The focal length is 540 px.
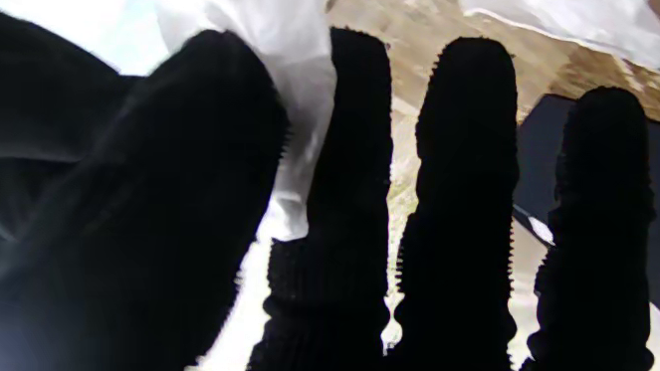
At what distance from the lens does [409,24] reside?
407 millimetres

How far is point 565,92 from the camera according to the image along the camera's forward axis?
306mm

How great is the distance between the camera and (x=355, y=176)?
11.5cm

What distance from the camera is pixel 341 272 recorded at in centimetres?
11.3

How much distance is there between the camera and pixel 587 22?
205 mm

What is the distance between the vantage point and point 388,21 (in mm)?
444

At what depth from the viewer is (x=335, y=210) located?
0.378 ft

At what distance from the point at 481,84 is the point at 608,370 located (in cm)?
6.6

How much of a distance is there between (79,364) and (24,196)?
0.14 meters

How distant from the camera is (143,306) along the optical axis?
6.5 cm

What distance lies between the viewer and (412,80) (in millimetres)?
590

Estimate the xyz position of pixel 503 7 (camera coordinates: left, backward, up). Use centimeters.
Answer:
(-8.3, -25.1, 8.5)

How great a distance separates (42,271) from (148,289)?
0.036 ft

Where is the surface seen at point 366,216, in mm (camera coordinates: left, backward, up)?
(-8, -116, -7)

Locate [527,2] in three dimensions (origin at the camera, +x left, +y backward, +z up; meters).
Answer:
(-0.087, -0.229, 0.081)
